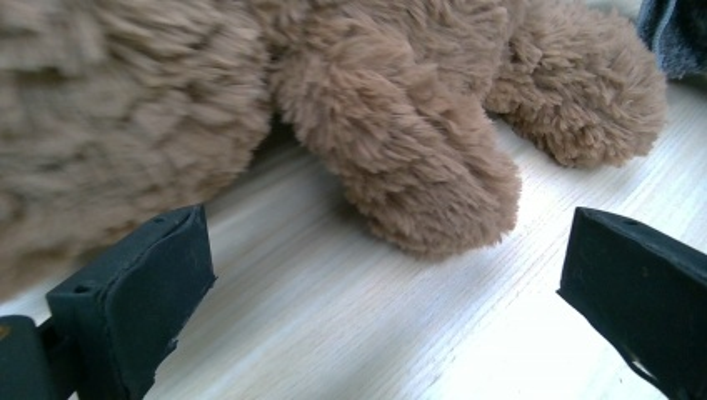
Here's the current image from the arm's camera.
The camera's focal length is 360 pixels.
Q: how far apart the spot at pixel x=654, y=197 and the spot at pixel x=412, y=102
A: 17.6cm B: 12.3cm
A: A
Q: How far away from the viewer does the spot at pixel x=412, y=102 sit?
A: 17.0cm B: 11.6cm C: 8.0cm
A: B
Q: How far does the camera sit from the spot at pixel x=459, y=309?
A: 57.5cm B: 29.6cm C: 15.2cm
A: C
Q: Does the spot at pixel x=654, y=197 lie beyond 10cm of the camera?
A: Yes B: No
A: A
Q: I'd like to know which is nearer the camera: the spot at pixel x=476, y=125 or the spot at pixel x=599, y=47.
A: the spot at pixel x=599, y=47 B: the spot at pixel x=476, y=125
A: B
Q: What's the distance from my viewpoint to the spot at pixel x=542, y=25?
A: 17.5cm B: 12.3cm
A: A
